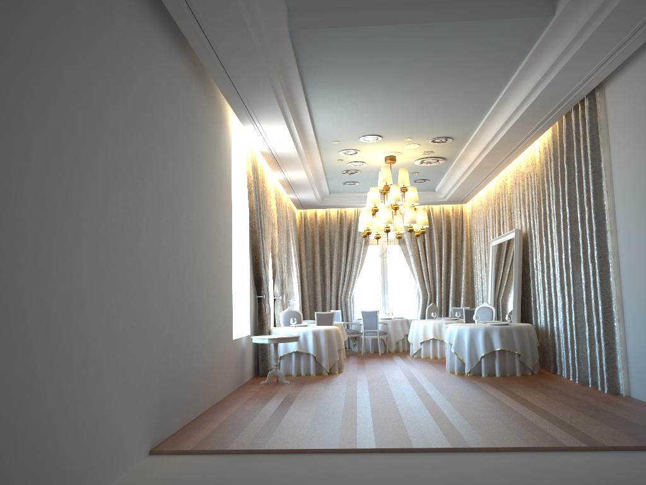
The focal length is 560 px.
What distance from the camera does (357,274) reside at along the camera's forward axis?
16146mm

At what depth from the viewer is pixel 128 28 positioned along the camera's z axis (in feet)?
15.9

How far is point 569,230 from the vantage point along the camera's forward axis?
8.62m

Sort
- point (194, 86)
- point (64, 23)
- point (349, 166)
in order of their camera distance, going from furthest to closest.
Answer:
point (349, 166)
point (194, 86)
point (64, 23)

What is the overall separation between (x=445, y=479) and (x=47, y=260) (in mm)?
3174

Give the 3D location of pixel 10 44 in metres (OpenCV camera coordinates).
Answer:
(-1.77, -1.12, 3.16)

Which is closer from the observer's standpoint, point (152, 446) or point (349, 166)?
point (152, 446)

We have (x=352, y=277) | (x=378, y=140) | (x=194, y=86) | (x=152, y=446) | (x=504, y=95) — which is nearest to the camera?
(x=152, y=446)

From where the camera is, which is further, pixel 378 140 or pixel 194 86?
pixel 378 140

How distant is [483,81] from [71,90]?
5776 mm

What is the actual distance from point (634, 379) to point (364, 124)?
18.2 feet

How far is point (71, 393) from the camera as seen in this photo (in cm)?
372

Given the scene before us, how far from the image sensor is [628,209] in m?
7.10

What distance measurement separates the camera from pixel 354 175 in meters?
13.4

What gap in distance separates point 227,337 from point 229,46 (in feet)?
13.6

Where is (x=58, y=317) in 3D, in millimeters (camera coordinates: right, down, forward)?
(-1693, 478, 3579)

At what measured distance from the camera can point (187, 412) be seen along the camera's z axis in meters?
6.17

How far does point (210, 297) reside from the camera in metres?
7.30

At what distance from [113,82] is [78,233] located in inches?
54.7

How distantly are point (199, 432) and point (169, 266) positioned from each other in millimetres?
1730

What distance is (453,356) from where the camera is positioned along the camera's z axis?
397 inches

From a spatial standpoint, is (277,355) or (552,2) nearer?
(552,2)

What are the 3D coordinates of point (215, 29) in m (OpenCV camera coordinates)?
(-1.09, -2.15, 5.67)
